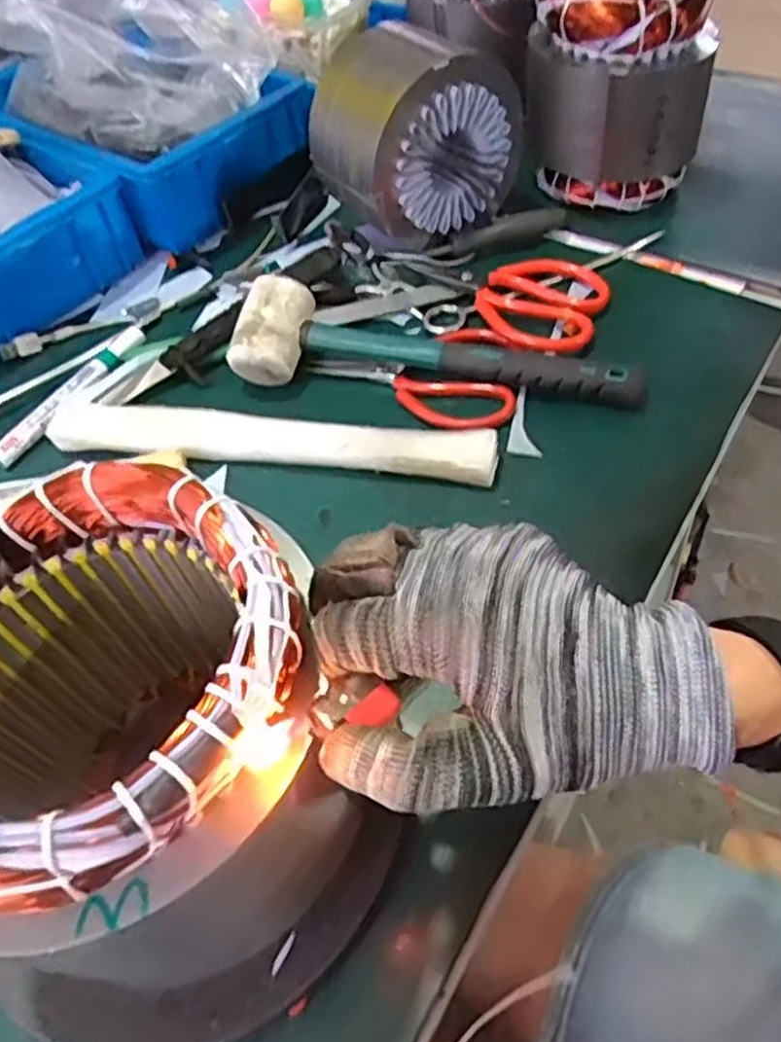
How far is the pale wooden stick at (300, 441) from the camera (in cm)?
50.2
